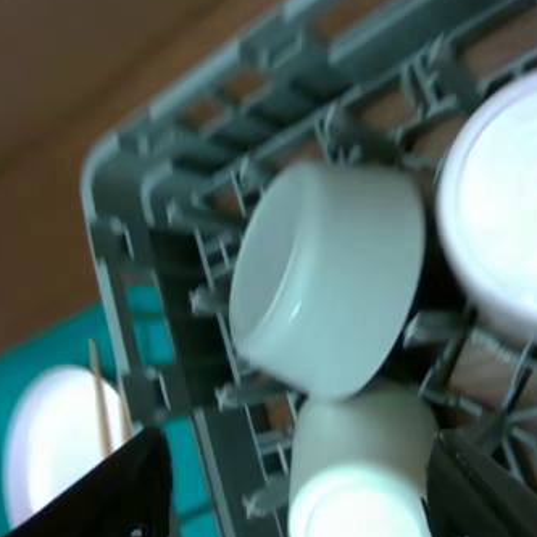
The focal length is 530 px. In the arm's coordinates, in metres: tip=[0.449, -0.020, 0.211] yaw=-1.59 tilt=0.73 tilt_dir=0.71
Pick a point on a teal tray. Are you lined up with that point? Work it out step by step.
Teal tray: at (55, 349)
Spot straight below the gripper: (502, 364)
Error right in the picture: about -0.385 m
Error up in the picture: about -0.008 m (measured parallel to the ground, though from here the point appears above the landing spot)
Picture right, in the arm's axes = (cos(yaw), sin(yaw)) = (cos(-1.59), sin(-1.59)) = (-0.019, -1.000)
Picture up, in the arm's axes = (-sin(yaw), cos(yaw)) = (1.000, -0.019)
Move = error right * picture right + error up * picture up = -0.385 * (-0.019, -1.000) + (-0.008) * (1.000, -0.019) = (-0.001, 0.385) m
New position = tip + move = (0.449, -0.020) + (-0.001, 0.385) = (0.448, 0.365) m
Length of the move = sqrt((-0.001)^2 + 0.385^2) = 0.385 m
Lined up (within 0.02 m)? 0.385 >= 0.02, so no
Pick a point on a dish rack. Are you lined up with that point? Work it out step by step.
Dish rack: at (336, 87)
Spot straight below the gripper: (502, 364)
Error right in the picture: about -0.085 m
Error up in the picture: about 0.160 m
Picture right, in the arm's axes = (cos(yaw), sin(yaw)) = (cos(-1.59), sin(-1.59)) = (-0.019, -1.000)
Picture up, in the arm's axes = (-sin(yaw), cos(yaw)) = (1.000, -0.019)
Move = error right * picture right + error up * picture up = -0.085 * (-0.019, -1.000) + 0.160 * (1.000, -0.019) = (0.162, 0.082) m
New position = tip + move = (0.449, -0.020) + (0.162, 0.082) = (0.611, 0.062) m
Length of the move = sqrt(0.162^2 + 0.082^2) = 0.182 m
Lined up (within 0.02 m)? 0.182 >= 0.02, so no
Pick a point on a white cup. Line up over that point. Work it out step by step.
White cup: at (331, 245)
Spot straight below the gripper: (502, 364)
Error right in the picture: about -0.042 m
Error up in the picture: about 0.052 m
Picture right, in the arm's axes = (cos(yaw), sin(yaw)) = (cos(-1.59), sin(-1.59)) = (-0.019, -1.000)
Picture up, in the arm's axes = (-sin(yaw), cos(yaw)) = (1.000, -0.019)
Move = error right * picture right + error up * picture up = -0.042 * (-0.019, -1.000) + 0.052 * (1.000, -0.019) = (0.053, 0.041) m
New position = tip + move = (0.449, -0.020) + (0.053, 0.041) = (0.502, 0.021) m
Length of the move = sqrt(0.053^2 + 0.041^2) = 0.067 m
Lined up already (within 0.02 m)? 0.067 >= 0.02, so no
